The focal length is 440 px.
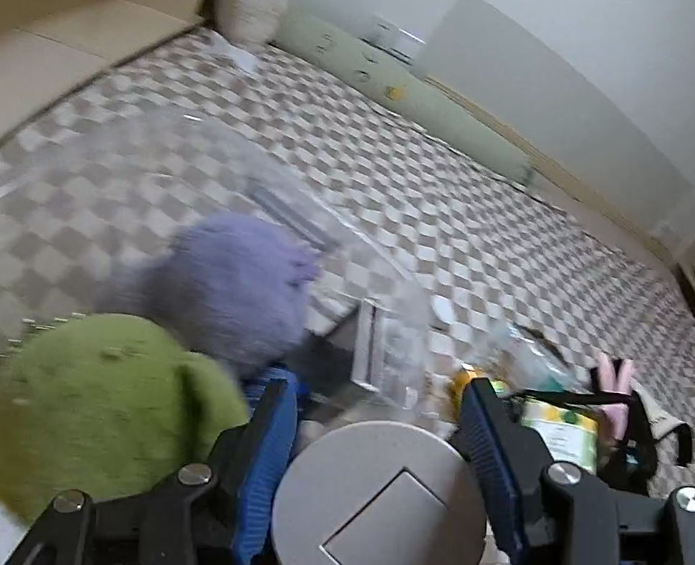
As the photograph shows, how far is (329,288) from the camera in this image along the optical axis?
1.182 feet

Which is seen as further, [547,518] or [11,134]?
[11,134]

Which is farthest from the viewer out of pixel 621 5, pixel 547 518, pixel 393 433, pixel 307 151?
pixel 621 5

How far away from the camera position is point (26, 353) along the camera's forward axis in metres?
0.216

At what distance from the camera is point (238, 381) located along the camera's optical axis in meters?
0.273

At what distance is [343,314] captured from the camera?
359mm

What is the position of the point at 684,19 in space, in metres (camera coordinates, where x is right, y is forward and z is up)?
(1.057, 0.897, 0.844)

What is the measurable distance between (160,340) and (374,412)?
13.9cm

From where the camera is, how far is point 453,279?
746mm

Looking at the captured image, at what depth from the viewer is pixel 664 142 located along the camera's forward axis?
1.212 m

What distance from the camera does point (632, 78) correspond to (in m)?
1.090

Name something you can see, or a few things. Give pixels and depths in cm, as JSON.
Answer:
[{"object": "purple plush", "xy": [229, 289], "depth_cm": 26.2}, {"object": "container", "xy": [21, 188], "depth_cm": 18.9}, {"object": "green plush", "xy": [93, 418], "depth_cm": 19.3}]

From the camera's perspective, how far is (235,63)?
0.850m

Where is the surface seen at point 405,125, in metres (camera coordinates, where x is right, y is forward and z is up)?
(0.149, 1.104, 0.415)

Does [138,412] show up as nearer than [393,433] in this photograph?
No

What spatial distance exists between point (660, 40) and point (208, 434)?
61.25 inches

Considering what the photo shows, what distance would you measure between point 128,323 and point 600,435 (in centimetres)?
56.4

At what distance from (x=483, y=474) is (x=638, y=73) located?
150.9 centimetres
